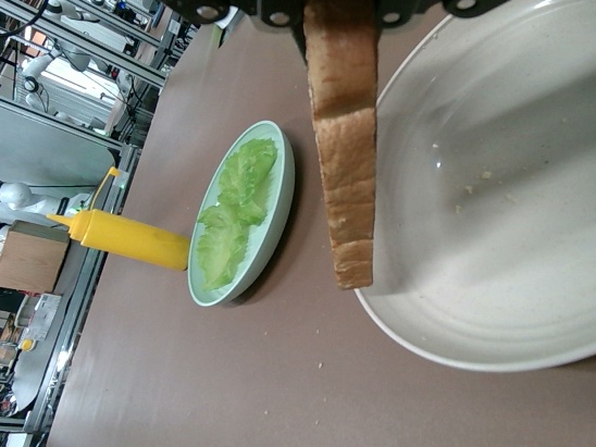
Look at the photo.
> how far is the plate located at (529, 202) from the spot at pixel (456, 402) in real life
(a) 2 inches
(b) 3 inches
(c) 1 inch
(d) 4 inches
d
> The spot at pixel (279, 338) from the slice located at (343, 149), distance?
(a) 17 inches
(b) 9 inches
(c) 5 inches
b
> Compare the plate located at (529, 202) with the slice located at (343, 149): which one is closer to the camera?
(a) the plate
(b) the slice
b
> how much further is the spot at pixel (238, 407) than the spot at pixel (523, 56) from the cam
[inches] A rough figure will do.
6 inches.
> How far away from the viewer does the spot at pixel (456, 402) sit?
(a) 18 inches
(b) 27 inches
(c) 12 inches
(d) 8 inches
d
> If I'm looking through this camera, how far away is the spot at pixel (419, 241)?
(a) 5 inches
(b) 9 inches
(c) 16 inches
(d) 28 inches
b
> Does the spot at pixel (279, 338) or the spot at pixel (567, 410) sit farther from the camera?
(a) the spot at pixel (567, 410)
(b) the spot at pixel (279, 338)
b
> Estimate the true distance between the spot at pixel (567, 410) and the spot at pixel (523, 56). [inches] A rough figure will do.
7 inches.
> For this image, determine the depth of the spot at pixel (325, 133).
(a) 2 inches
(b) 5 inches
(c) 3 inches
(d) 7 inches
b
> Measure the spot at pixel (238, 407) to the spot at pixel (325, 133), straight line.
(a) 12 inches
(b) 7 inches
a
